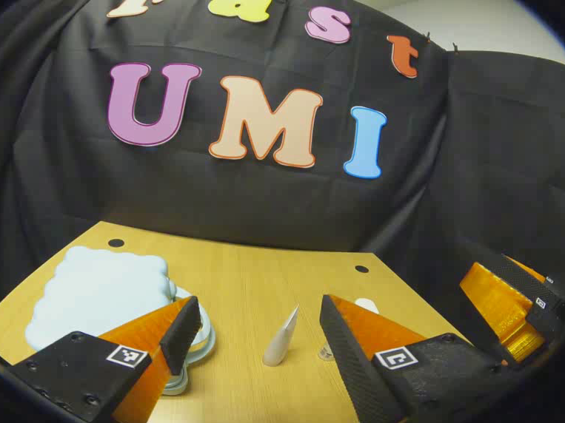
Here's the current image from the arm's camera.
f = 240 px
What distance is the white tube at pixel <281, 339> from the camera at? Approx. 33 centimetres.
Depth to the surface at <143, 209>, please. Approx. 71 centimetres.
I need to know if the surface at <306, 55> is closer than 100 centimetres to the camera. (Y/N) Y.
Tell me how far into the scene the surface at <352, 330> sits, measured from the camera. Approx. 10 centimetres.
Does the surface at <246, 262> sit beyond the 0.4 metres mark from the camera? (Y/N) Y.
